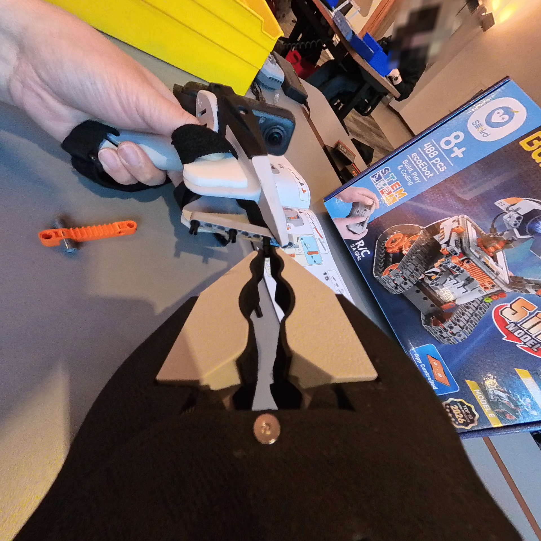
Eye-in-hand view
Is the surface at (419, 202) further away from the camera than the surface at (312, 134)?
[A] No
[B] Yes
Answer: A
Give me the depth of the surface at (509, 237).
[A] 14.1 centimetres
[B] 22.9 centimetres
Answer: B
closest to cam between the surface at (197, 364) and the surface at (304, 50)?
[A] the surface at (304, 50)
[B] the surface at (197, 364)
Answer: B
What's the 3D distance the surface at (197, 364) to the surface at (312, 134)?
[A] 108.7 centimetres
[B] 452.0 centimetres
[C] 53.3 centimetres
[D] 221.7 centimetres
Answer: C
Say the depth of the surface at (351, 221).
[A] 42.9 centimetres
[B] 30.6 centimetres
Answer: B
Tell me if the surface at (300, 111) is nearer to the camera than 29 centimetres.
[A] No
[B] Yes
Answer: A
